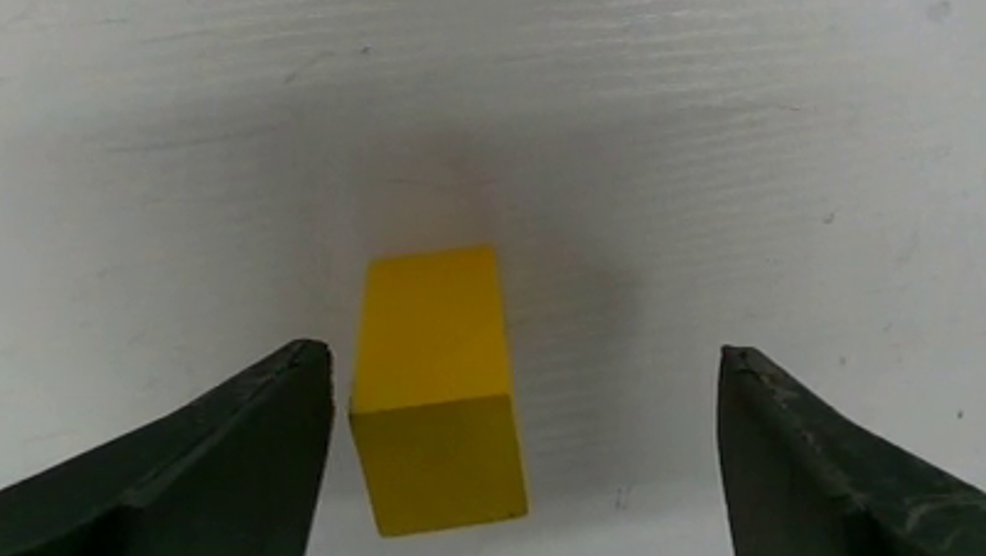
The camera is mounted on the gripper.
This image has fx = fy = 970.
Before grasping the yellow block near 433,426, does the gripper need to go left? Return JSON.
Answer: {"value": true}
